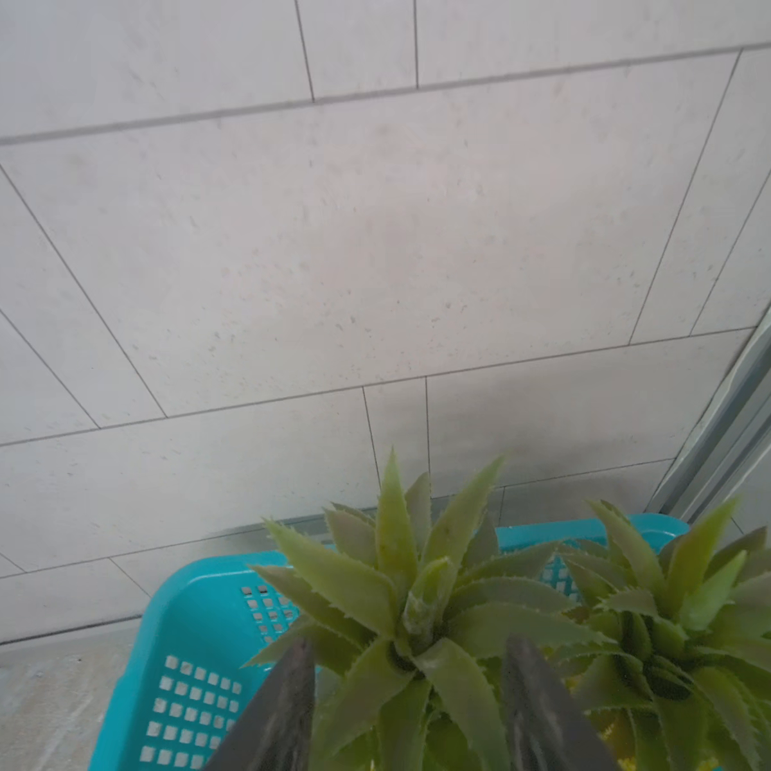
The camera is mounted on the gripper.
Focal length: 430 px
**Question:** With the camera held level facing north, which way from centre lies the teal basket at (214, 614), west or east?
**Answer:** West

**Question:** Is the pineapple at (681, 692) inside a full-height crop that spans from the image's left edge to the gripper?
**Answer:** No

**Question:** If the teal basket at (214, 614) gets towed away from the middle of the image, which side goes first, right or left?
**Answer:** Left

